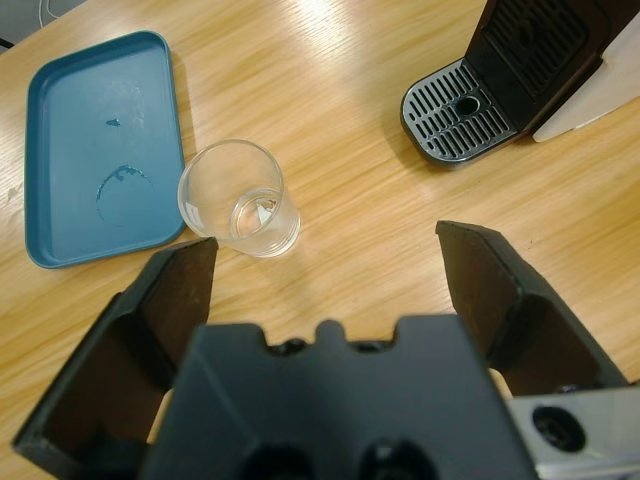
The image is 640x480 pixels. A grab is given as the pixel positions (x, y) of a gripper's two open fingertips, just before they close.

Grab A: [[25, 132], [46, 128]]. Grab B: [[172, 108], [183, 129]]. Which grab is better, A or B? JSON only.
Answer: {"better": "A", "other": "too_narrow"}

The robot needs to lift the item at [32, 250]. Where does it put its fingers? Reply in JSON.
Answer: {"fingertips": [[17, 172], [54, 155]]}

